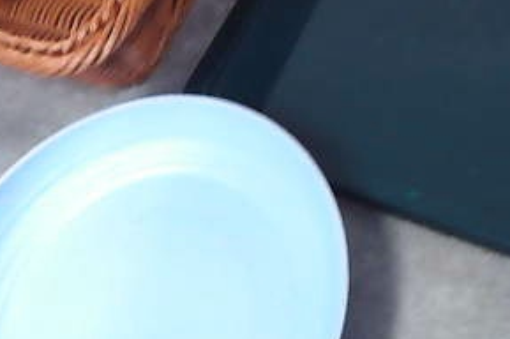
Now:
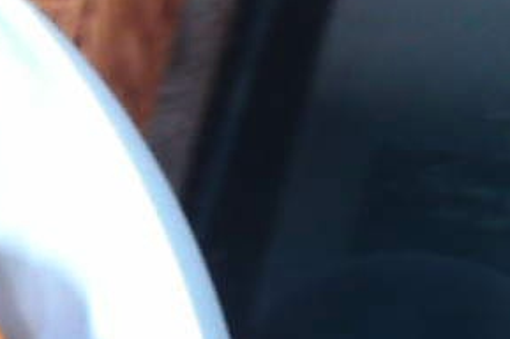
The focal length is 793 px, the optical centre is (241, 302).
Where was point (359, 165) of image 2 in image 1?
[355, 25]
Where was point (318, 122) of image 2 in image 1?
out of view
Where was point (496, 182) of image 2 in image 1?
[446, 41]
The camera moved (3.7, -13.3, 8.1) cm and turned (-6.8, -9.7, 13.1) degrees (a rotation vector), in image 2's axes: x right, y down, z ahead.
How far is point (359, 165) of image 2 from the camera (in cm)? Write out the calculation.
Same point in image 1: (355, 25)
Lens distortion: small
With the camera's turn undone = (355, 25) rotated by (6.8, 9.7, -13.1) degrees = (421, -134)
Parallax in y = -134 - 165 = -299 px
Pixels from centre = -134 - 302 = -436 px
Depth = (focal length × move down - pixels from centre × move ahead) / parallax = (793 × (-13.3) - (-436) × 8.1) / (-299) = (-10546.9 - (-3531.6)) / (-299) = -7015.3 / (-299) = 23.5 cm
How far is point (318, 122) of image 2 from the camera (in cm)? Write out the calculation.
Same point in image 1: out of view, so can't triangulate
Depth by eye ≈ 24.7 cm
